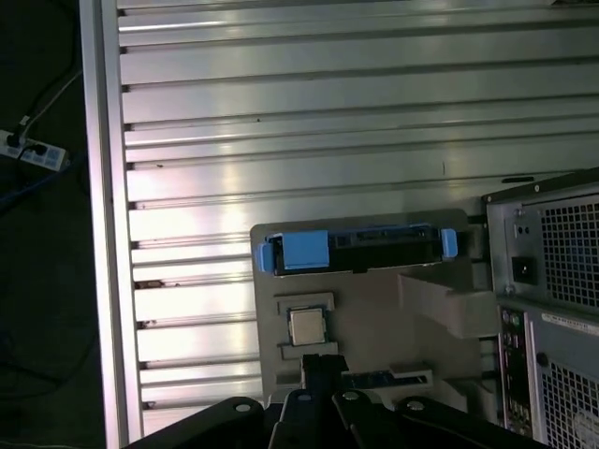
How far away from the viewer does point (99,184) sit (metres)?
about 0.369 metres
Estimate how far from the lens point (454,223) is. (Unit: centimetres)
about 37.2 centimetres
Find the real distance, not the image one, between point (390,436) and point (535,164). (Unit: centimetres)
about 39.2 centimetres
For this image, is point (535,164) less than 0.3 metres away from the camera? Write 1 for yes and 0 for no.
0
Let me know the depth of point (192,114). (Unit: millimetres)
about 377 millimetres
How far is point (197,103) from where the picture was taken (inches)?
about 14.9 inches
